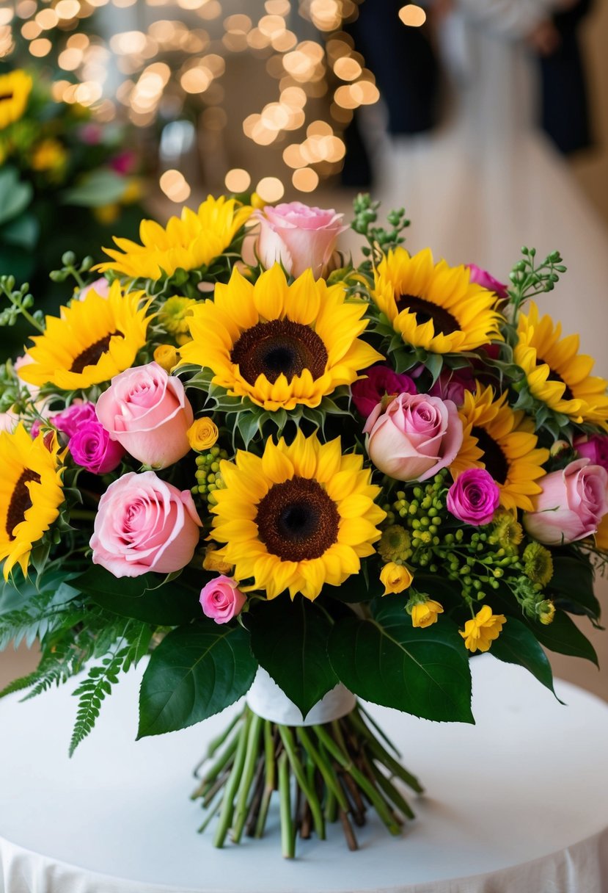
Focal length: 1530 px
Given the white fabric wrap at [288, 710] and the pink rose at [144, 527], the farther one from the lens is the white fabric wrap.
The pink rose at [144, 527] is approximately 62 millimeters in width.
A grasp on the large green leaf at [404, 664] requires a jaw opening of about 61 millimeters.
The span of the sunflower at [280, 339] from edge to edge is 111 millimeters.
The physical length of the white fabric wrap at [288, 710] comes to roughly 69 millimeters.
